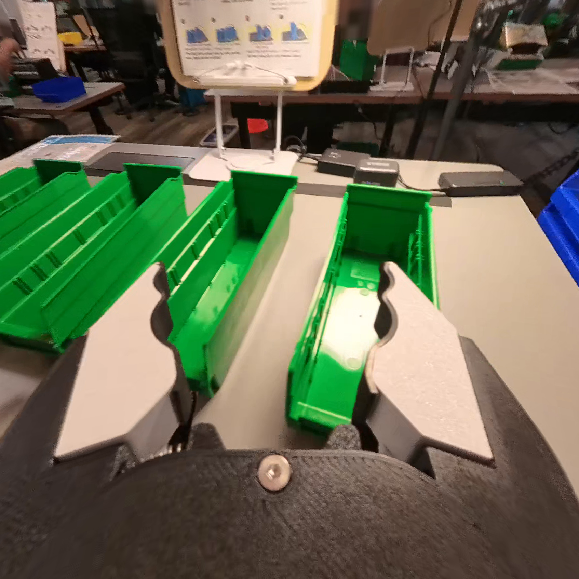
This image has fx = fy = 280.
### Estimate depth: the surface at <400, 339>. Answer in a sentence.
The surface at <400, 339> lies at roughly 8.8 centimetres from the camera.

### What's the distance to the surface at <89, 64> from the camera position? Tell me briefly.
The surface at <89, 64> is at a depth of 356.4 centimetres.

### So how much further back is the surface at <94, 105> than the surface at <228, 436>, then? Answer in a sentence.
Behind the surface at <228, 436>, at a greater camera distance, sits the surface at <94, 105>, by 186.0 centimetres.

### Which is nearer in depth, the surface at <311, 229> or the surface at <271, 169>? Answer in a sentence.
Of the surface at <271, 169> and the surface at <311, 229>, the one nearer the lens is the surface at <311, 229>.

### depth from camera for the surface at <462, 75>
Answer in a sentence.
The surface at <462, 75> appears at a camera distance of 51.9 centimetres.

